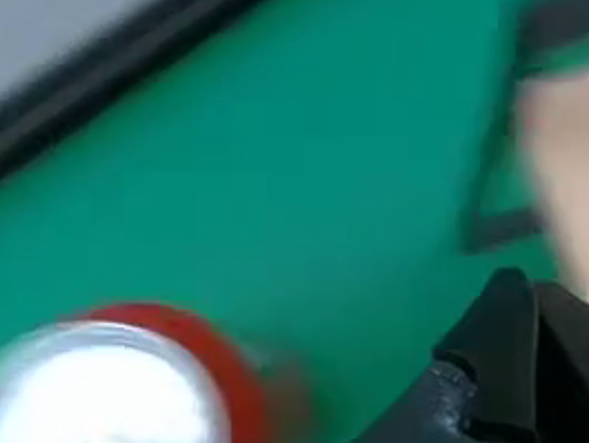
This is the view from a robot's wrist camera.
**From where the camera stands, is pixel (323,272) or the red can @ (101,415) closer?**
The red can @ (101,415) is nearer.

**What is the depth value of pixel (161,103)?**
Depth: 30.3 centimetres.

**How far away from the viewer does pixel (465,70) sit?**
28.7 centimetres.

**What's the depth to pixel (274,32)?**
Maybe 30.2 centimetres.

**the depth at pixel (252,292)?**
Close to 28.0 centimetres.

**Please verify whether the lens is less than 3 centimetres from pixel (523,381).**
No.

